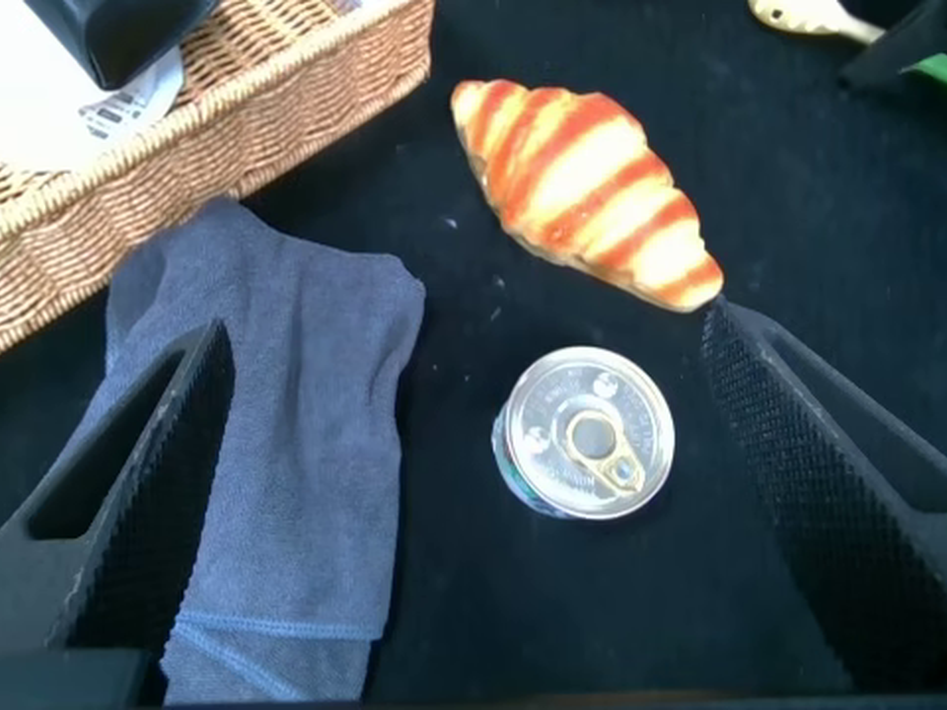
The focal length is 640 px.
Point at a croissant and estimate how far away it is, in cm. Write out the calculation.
Position in the image: (592, 208)
Endpoints: (512, 83), (654, 303)
Size in the image = √((654 − 512)² + (303 − 83)²) = 262 px
True size ≈ 12.2 cm
Distance = focal length × true size / size in the image = 640 × 12.2 / 262 = 29.8 cm
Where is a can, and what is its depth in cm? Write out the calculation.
Position in the image: (582, 425)
Endpoints: (582, 348), (582, 517)
Size in the image = 517 − 348 = 169 px
True size ≈ 6.6 cm
Distance = focal length × true size / size in the image = 640 × 6.6 / 169 = 25.0 cm
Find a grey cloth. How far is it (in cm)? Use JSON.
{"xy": [316, 306], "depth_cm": 26.9}
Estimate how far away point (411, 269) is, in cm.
29.6
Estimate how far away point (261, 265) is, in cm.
26.9
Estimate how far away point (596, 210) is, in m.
0.28
